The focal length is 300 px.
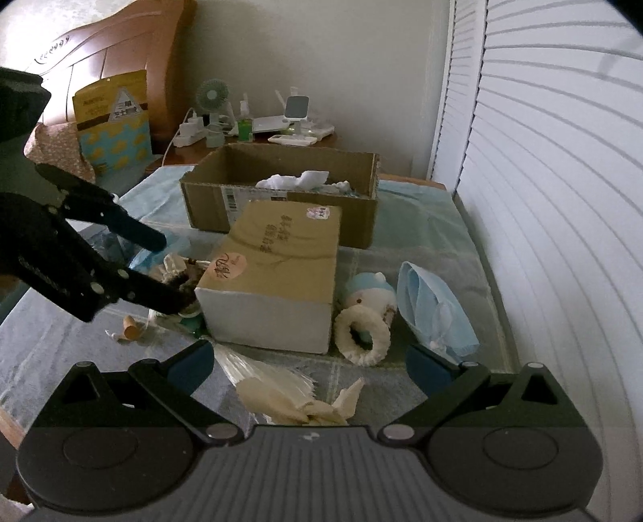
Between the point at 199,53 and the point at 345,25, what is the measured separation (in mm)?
527

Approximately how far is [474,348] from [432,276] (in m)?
0.069

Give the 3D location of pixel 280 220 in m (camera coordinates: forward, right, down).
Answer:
(0.258, -0.027, -0.049)

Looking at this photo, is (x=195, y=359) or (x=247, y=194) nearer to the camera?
(x=195, y=359)

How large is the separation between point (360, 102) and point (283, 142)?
33.0 centimetres

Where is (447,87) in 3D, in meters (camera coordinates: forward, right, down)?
(0.702, 0.406, -0.566)

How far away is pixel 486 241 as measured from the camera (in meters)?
0.346

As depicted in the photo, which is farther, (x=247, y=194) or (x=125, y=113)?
(x=125, y=113)

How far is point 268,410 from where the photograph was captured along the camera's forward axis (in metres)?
0.155

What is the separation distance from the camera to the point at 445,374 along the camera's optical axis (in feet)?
0.326

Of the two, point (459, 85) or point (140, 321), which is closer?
point (140, 321)

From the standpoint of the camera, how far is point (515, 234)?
26.7 centimetres

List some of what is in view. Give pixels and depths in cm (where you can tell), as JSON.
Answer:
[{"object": "pale blanket", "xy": [422, 257], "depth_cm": 31.3}, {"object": "white fuzzy ring", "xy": [362, 333]}, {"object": "open cardboard box", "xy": [283, 160], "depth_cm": 40.9}, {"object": "blue face mask", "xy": [434, 309], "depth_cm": 20.5}, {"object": "closed tan box", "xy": [277, 257], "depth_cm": 21.8}, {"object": "crumpled cream cloth", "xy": [297, 398]}]

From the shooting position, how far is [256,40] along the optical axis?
0.773 metres

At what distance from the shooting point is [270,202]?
0.287 meters

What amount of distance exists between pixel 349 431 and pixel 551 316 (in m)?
0.228

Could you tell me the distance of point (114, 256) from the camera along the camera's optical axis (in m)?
0.292

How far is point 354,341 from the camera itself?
222mm
